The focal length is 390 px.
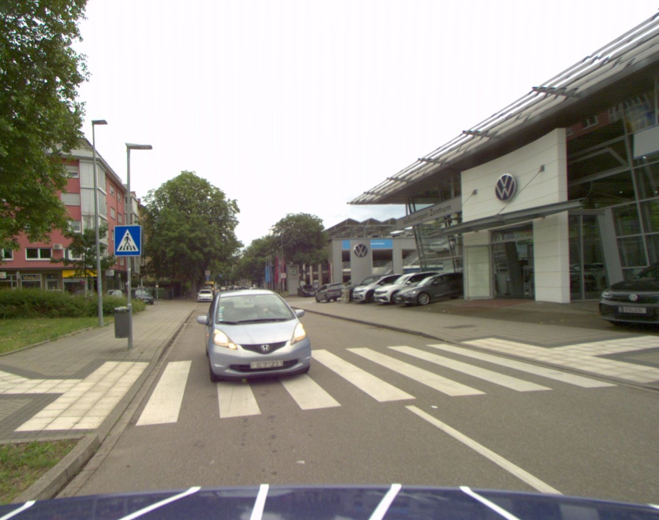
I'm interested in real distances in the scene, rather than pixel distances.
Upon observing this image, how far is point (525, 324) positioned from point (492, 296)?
19.4 feet

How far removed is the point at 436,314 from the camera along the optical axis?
17.4m

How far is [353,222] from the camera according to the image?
55.9m

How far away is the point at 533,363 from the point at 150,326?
45.6ft

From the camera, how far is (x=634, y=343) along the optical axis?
948 centimetres

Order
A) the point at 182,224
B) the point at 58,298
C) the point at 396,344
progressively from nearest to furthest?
the point at 396,344, the point at 58,298, the point at 182,224

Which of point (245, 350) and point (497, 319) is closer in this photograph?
point (245, 350)

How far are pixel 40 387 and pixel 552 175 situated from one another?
1676 centimetres

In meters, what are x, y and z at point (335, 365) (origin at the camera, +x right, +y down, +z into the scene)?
(0.05, 2.13, 7.83)

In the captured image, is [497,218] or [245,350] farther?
[497,218]

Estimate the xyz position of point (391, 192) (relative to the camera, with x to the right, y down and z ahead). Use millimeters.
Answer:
(3634, -4208, 26454)

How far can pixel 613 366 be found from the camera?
25.2 ft

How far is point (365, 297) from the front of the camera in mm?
25508

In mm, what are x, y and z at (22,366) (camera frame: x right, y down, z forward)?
(-6609, 2259, 7267)

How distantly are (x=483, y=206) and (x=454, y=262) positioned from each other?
6.43 metres

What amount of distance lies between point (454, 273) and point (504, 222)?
9.82m

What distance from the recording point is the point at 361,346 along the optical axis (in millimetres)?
10159

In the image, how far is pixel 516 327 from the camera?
41.8 feet

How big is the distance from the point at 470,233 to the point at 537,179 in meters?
3.90

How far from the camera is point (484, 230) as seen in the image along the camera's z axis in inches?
735

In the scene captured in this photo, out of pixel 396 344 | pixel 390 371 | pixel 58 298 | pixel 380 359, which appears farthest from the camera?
pixel 58 298

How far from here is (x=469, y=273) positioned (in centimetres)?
1887

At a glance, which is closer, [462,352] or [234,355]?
[234,355]
